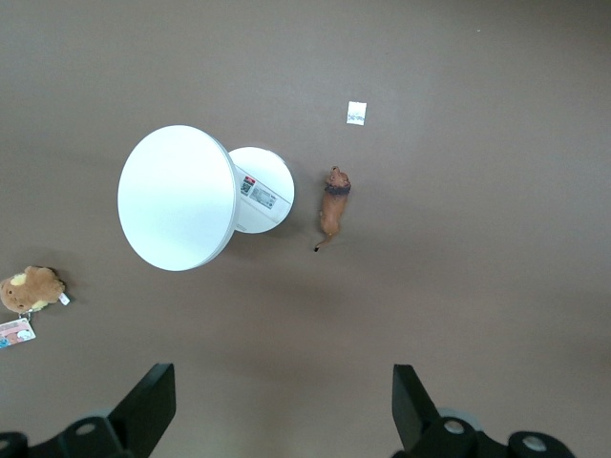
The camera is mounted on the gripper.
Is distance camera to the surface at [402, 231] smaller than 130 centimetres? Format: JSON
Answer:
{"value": true}
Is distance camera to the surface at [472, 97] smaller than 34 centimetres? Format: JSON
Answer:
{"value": false}
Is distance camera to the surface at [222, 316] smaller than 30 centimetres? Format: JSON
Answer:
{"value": false}
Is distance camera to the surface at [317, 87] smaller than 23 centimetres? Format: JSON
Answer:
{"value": false}
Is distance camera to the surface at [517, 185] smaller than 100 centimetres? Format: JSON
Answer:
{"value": true}
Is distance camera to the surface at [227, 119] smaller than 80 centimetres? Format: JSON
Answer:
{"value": true}
